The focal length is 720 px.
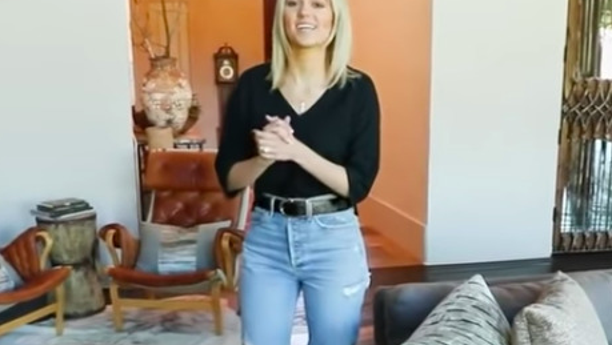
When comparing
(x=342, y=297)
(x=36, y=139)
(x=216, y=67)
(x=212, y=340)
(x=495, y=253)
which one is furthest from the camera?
(x=216, y=67)

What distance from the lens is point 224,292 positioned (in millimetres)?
4164

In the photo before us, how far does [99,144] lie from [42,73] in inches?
20.0

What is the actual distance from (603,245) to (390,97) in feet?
6.54

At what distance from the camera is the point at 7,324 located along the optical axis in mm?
3538

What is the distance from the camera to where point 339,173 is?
5.98 feet

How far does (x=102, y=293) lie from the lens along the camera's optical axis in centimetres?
414

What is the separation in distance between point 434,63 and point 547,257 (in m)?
1.67

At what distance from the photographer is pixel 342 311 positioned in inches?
74.3

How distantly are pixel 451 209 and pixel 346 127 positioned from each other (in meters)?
3.27

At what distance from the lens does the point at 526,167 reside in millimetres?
5083

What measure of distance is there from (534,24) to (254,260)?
3.71 m

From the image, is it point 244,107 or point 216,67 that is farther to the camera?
point 216,67

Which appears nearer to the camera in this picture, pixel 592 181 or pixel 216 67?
pixel 592 181

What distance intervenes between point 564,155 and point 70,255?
3462 mm

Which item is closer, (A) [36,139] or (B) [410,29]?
(A) [36,139]

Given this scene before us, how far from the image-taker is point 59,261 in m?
3.90

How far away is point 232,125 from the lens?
6.40ft

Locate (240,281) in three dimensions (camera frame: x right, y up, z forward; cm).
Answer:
(-18, -30, 195)

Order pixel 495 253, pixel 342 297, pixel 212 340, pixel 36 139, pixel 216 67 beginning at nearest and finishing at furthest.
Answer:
pixel 342 297
pixel 212 340
pixel 36 139
pixel 495 253
pixel 216 67

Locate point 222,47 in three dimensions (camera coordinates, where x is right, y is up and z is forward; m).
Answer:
(-0.93, 1.37, 8.17)

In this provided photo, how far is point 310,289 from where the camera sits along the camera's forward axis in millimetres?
1887

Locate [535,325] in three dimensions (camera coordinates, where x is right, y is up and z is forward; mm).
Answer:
(533, -357, 1631)
